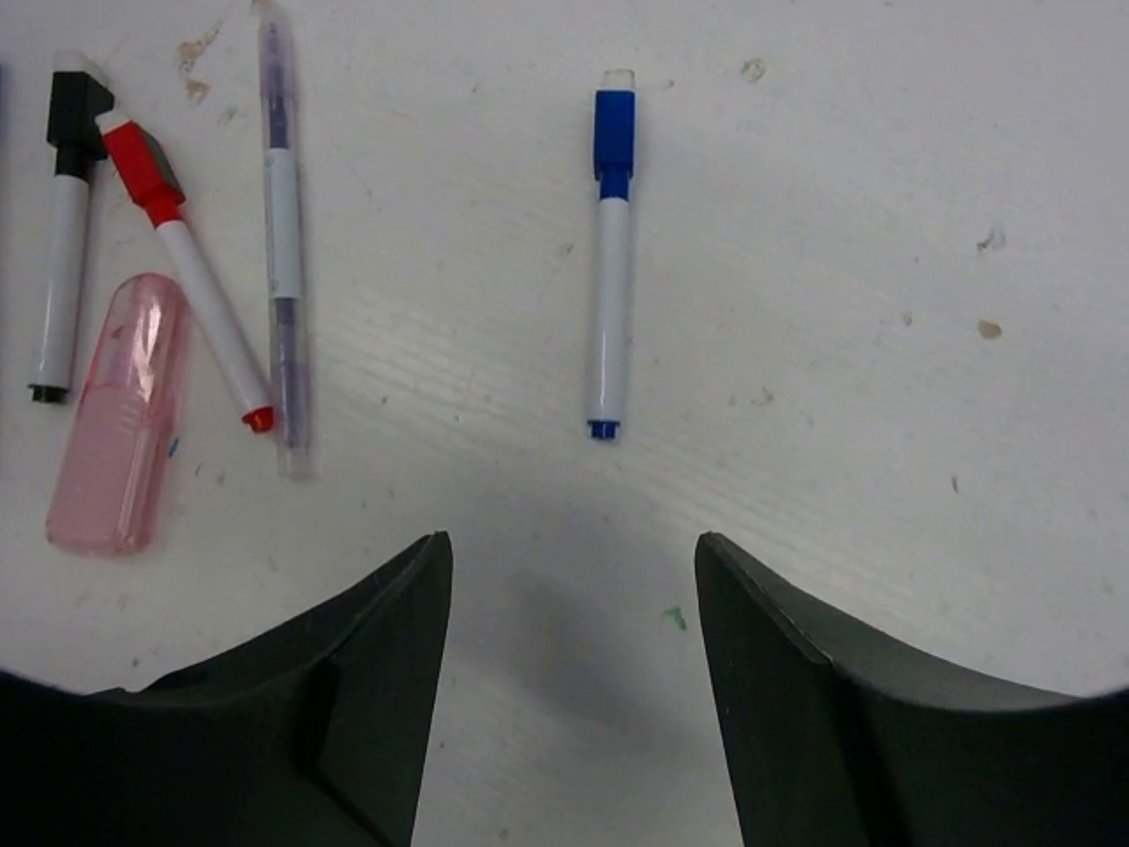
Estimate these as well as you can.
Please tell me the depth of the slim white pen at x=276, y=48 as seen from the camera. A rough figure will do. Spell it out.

Twenty-two centimetres.

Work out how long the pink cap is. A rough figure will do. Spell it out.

Eight centimetres.

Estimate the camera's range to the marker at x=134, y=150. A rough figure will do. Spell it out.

Twenty-one centimetres.

